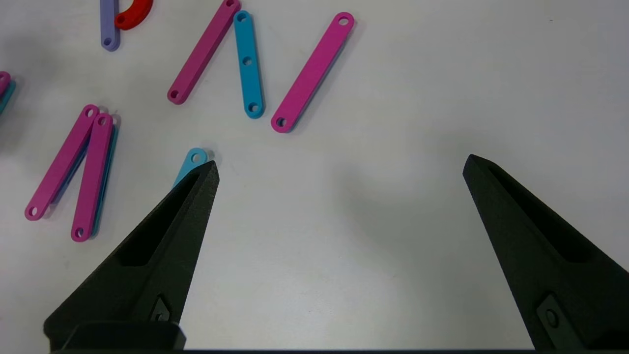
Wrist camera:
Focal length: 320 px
Q1. Now determine: the spot at pixel (36, 227) or the spot at pixel (529, 90), which is farther from the camera? Tell me briefly.
A1. Looks like the spot at pixel (36, 227).

Q2. How far away does the spot at pixel (210, 329) sit from the point where this was shot (inches)? Tell me briefly.
A2. That's 10.7 inches.

Q3. How far back from the lens is the spot at pixel (465, 92) (inches)? Tell me briefly.
A3. About 10.9 inches.

Q4. When you look at this picture and think about how far things are from the camera, which would you say is nearer, the spot at pixel (102, 282) or the spot at pixel (495, 334)? Tell me briefly.
A4. I'd say the spot at pixel (102, 282).

Q5. From where this photo was taken, how far away is the spot at pixel (492, 56) (inches)? Tell me briefly.
A5. It's 11.0 inches away.

Q6. dist the spot at pixel (210, 329) to the spot at pixel (465, 92) (inches)? Tell me briefly.
A6. Around 11.8 inches, point to point.

Q7. What's the length of the vector from the spot at pixel (529, 90) to the spot at pixel (495, 334) (inches)? Tell me briefly.
A7. It comes to 7.8 inches.

